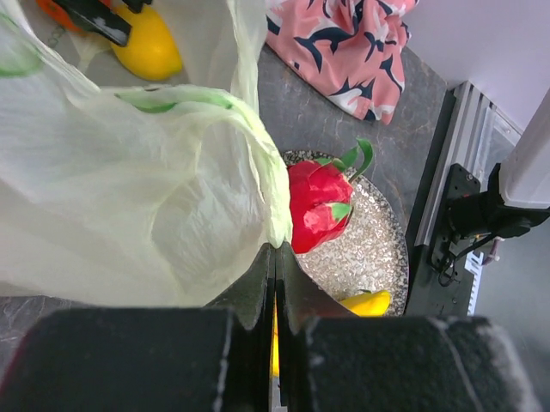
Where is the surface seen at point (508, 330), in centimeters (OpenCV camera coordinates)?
(37.7, 20.3, 55.1)

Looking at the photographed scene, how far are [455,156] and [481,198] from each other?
0.438 ft

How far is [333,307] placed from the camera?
0.081 metres

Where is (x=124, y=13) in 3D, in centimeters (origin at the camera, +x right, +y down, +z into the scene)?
(-15.6, -19.4, 33.3)

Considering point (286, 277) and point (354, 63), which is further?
point (354, 63)

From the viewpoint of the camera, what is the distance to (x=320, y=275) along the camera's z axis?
16.31 inches

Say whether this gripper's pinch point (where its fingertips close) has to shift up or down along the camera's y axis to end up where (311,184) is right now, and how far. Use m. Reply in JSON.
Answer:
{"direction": "up", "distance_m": 0.041}

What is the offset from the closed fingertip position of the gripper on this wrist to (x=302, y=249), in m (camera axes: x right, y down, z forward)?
(0.024, 0.024, 0.192)

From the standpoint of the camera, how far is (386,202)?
1.550 feet

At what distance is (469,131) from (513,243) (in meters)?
0.222

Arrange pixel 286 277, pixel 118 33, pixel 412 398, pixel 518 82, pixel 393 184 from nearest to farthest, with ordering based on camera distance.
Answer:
pixel 412 398 → pixel 286 277 → pixel 118 33 → pixel 393 184 → pixel 518 82

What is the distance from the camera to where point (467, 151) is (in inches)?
24.17

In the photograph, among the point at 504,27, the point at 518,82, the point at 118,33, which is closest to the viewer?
the point at 118,33

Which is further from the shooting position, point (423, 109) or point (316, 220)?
point (423, 109)

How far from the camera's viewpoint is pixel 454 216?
1.725 feet

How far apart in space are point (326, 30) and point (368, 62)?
0.073 m

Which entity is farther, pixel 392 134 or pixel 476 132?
pixel 476 132

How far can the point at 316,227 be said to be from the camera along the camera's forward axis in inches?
12.93

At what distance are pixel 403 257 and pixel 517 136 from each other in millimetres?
461

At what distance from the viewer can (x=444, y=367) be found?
3.1 centimetres

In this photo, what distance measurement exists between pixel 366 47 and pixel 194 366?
50.7cm

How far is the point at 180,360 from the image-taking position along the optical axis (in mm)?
31

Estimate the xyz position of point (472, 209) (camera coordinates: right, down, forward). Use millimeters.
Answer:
(287, 4, 500)

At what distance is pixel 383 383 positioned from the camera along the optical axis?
0.030m

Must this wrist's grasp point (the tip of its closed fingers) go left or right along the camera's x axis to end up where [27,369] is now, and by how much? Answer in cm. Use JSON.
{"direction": "left", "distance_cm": 2.1}

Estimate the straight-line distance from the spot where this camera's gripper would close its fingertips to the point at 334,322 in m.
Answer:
0.116

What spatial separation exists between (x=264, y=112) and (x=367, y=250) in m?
0.230
